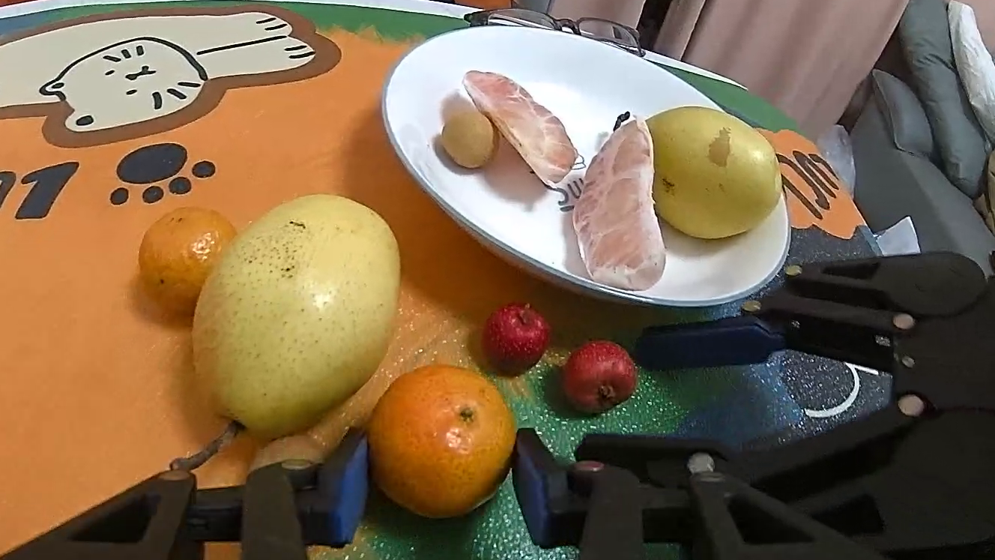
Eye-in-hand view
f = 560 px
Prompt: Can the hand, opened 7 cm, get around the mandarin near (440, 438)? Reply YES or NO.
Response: YES

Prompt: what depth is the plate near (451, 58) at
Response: roughly 27.3 cm

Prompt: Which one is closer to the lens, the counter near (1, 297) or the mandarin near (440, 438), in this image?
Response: the mandarin

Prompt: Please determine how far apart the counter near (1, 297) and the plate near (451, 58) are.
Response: roughly 24.9 cm

